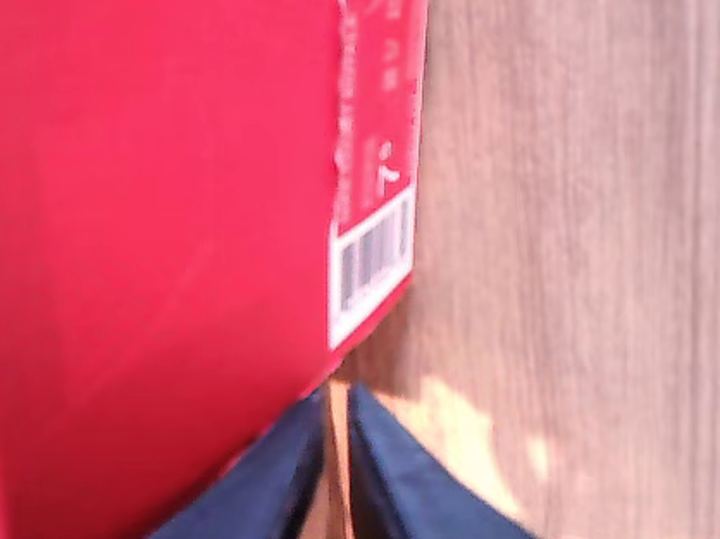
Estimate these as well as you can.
[request] what is distance of the box at x=143, y=161 to the camera
Measure in m. Answer in a sentence.
[reply] In camera coordinates, the box at x=143, y=161 has a depth of 0.082 metres.
[request] Say the depth of pixel x=14, y=40. Measure in m. Answer in a sentence.
[reply] Measured from the camera, pixel x=14, y=40 is 0.064 metres away.
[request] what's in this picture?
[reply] a red box with a barcode label on its side sits on a wood-grain surface, with dark gripper fingers at the bottom edge.
[request] Distance of pixel x=45, y=532 from the lens, in m? Answer in a sentence.
[reply] Measured from the camera, pixel x=45, y=532 is 0.078 metres away.
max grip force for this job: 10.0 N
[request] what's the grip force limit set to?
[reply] 10.0 N
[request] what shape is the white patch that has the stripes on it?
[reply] roughly a rectangle, seen at an angle
[request] Estimate the distance from the camera to pixel x=76, y=205. Measure in m. Answer in a sentence.
[reply] By my estimate, pixel x=76, y=205 is 0.074 metres from the camera.
